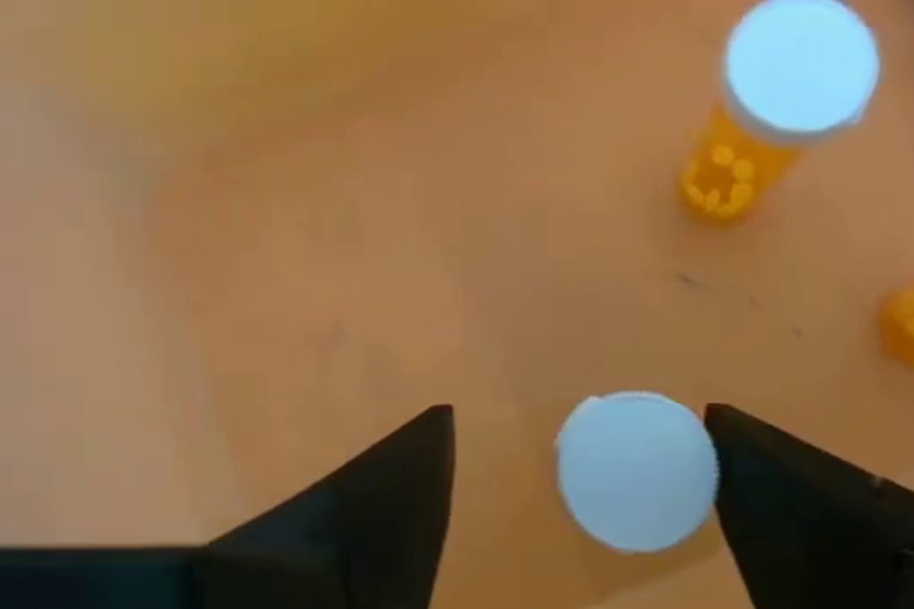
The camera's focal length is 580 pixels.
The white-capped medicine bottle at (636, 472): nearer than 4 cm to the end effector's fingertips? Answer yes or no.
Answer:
yes
